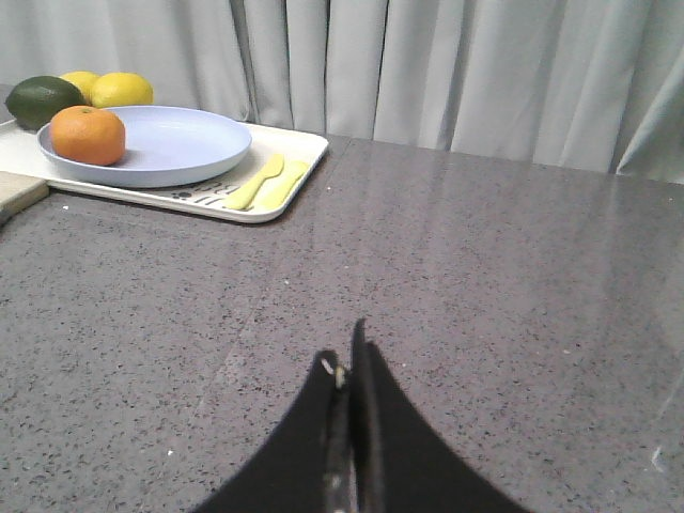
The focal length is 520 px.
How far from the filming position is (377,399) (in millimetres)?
89

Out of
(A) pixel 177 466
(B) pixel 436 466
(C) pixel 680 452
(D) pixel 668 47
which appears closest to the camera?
(B) pixel 436 466

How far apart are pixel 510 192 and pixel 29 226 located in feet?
1.658

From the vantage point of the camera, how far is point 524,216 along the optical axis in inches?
22.73

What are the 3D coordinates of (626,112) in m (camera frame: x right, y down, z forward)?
(0.380, -0.173, 0.700)

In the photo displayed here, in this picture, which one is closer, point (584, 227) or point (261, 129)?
point (584, 227)

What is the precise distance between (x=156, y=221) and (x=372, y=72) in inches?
15.06

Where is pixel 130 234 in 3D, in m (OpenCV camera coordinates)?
(-0.180, -0.008, 0.458)

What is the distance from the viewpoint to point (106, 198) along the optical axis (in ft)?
1.691

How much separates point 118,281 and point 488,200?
1.331 feet

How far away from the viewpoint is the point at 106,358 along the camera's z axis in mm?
328

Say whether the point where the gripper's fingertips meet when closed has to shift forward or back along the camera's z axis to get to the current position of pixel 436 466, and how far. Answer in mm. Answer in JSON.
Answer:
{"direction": "back", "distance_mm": 46}

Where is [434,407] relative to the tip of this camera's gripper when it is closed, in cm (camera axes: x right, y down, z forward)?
(5.5, 6.6, 20.1)

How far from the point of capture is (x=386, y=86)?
718mm

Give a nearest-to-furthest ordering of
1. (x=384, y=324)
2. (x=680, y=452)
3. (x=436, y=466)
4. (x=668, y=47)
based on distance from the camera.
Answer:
(x=436, y=466) < (x=680, y=452) < (x=384, y=324) < (x=668, y=47)

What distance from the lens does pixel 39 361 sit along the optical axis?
32.0 cm

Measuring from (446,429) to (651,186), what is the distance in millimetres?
559

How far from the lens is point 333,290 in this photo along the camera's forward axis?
1.367ft

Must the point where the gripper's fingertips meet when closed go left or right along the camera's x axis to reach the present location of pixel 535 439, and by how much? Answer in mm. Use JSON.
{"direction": "right", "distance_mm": 110}

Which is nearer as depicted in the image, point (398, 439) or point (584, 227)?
point (398, 439)

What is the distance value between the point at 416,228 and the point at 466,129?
0.269 m

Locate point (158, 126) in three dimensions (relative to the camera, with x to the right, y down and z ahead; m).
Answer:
(-0.235, -0.154, 0.691)

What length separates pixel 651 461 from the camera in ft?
0.979

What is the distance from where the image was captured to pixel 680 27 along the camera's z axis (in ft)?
2.095

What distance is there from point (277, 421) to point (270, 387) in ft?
0.085

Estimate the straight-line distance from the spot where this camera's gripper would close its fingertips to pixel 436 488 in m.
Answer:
0.052

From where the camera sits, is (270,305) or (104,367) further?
(270,305)
